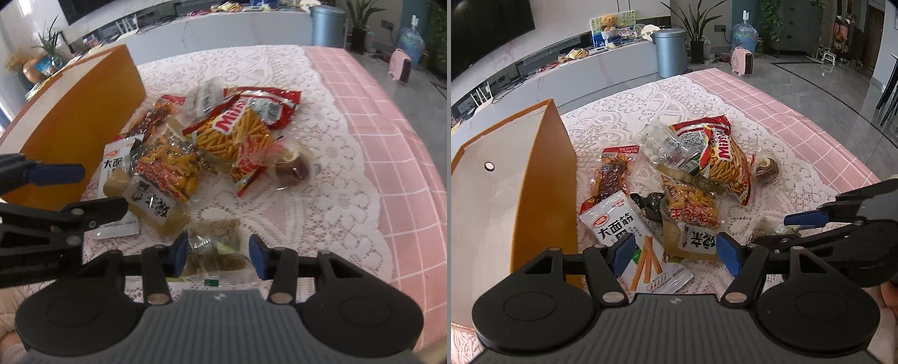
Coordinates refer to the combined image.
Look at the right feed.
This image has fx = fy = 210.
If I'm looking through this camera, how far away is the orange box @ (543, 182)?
approx. 17.9 cm
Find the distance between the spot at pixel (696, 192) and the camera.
approx. 22.8 cm
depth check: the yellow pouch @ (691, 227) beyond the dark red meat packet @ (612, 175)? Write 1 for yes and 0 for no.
0
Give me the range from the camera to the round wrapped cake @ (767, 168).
approx. 25.4 cm
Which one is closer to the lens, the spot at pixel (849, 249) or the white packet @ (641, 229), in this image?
the spot at pixel (849, 249)
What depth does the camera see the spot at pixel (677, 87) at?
approx. 47.8 cm
